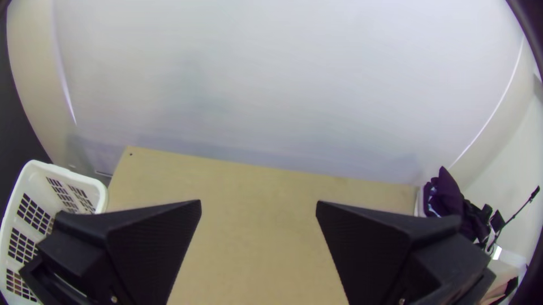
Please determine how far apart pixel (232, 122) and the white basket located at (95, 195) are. 42.0 cm
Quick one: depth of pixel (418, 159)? 65.5 cm
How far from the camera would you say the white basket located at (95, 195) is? 34.1 cm
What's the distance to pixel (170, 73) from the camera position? 42.4 cm
